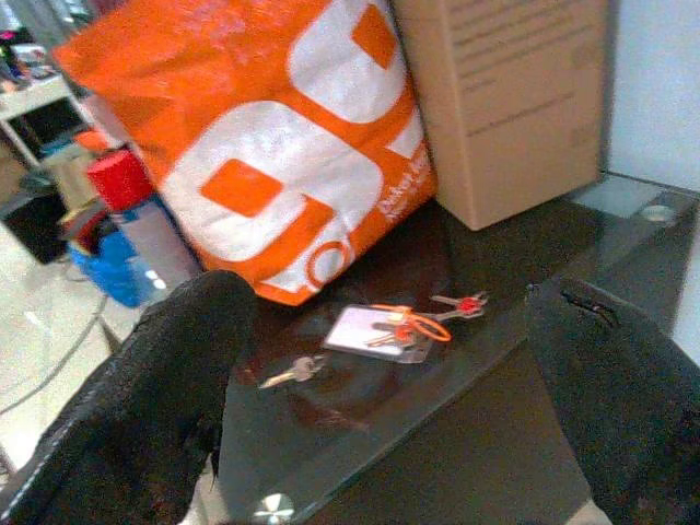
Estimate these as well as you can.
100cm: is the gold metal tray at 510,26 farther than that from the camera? No gold metal tray in view.
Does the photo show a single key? Yes.
